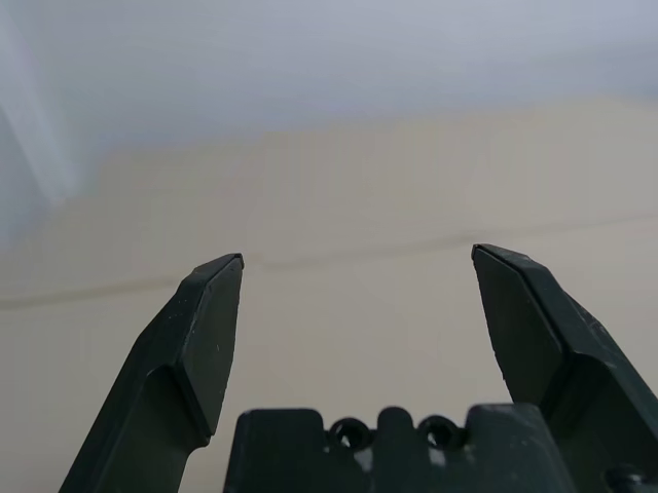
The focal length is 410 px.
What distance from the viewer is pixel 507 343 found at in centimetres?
10.0

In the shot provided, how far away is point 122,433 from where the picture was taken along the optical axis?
0.065 meters

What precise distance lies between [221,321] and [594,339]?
82mm

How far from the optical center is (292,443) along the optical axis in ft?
0.197

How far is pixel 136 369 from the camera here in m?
0.075

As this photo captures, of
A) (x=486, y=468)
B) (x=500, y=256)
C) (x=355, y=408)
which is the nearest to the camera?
(x=486, y=468)

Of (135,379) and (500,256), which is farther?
(500,256)

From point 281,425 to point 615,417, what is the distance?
0.056 m

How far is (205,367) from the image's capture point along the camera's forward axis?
89 millimetres

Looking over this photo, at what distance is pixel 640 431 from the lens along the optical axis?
0.063 metres

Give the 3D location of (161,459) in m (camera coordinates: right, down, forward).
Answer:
(-0.032, 0.040, 0.076)

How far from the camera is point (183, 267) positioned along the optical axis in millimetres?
408

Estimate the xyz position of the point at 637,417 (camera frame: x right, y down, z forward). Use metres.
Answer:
(0.049, 0.027, 0.063)

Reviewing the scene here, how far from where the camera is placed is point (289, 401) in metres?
0.270

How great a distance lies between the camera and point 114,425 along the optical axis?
0.215ft

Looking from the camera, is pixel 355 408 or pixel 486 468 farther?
pixel 355 408

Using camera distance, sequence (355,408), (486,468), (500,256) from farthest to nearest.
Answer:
(355,408) > (500,256) > (486,468)

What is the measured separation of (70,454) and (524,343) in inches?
10.94

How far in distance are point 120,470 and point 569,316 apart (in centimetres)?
8.6

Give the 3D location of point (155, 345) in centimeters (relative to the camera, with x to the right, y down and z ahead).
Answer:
(-3.4, 1.9, 8.0)

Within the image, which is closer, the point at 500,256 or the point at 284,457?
the point at 284,457

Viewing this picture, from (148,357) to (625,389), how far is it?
3.33 inches
